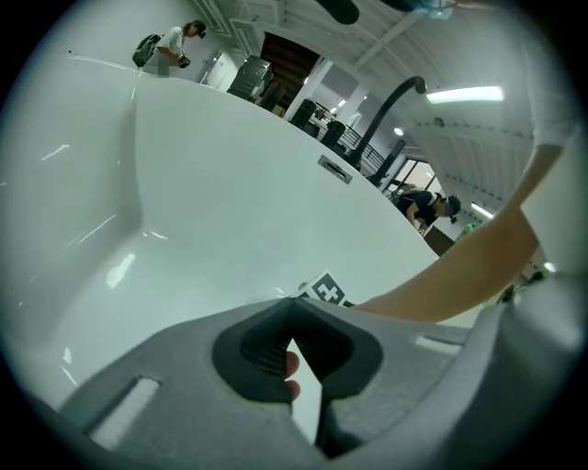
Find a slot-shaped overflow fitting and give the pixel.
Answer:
(333, 169)

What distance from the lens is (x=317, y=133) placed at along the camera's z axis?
8.152 ft

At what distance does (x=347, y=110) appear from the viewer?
6.689ft
